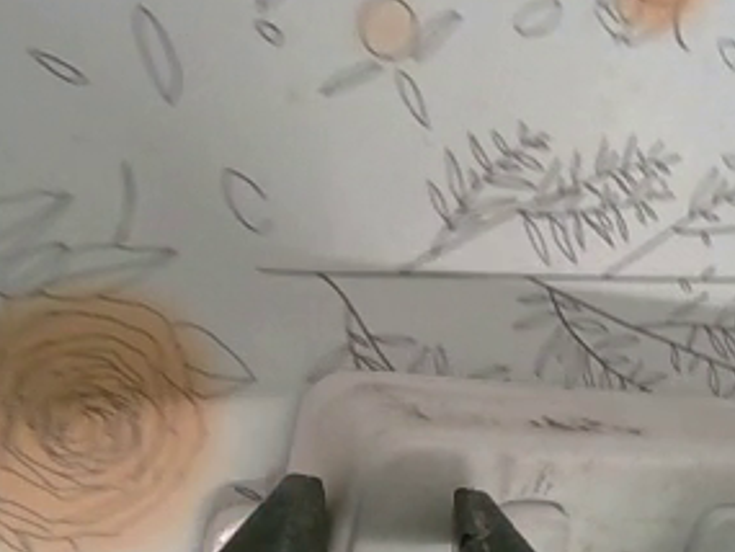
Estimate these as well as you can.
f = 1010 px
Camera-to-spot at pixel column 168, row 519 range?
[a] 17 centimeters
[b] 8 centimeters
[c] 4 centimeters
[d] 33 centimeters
[a] 17 centimeters
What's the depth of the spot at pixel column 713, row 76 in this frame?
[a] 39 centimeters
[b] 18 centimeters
[b] 18 centimeters
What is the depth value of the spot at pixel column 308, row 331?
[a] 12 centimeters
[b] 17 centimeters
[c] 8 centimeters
[b] 17 centimeters
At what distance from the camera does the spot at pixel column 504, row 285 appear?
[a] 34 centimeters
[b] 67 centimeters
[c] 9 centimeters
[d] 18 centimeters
[d] 18 centimeters
